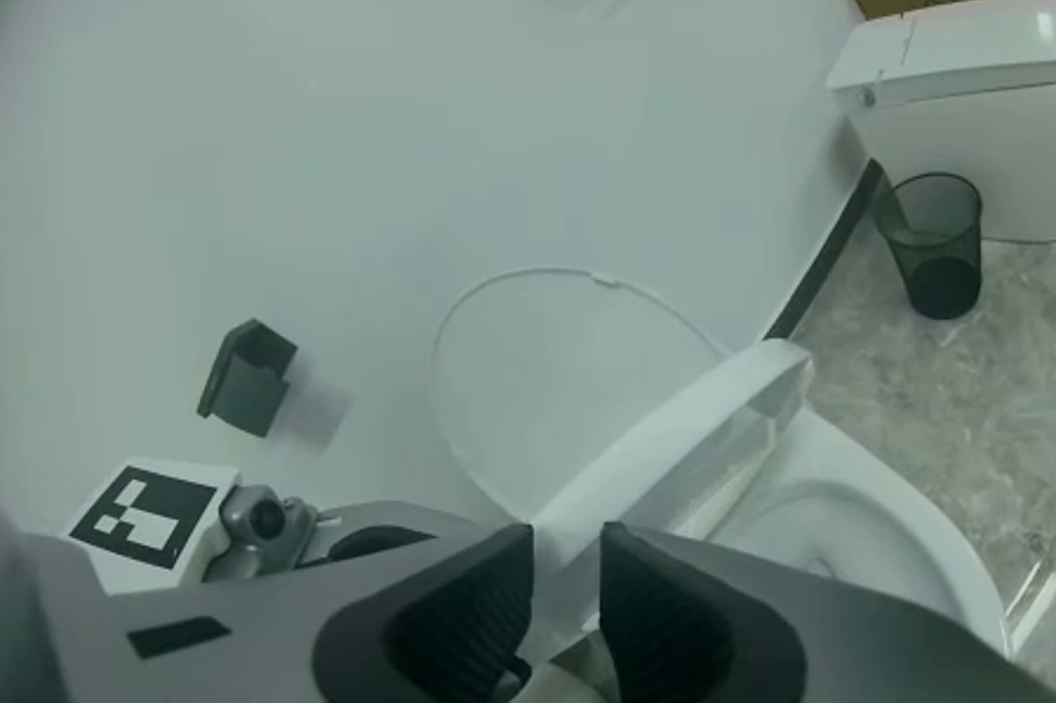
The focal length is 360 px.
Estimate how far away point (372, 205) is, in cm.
55.6
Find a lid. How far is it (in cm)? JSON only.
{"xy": [551, 363], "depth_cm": 43.7}
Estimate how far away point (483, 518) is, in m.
0.800
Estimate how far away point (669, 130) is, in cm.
67.3
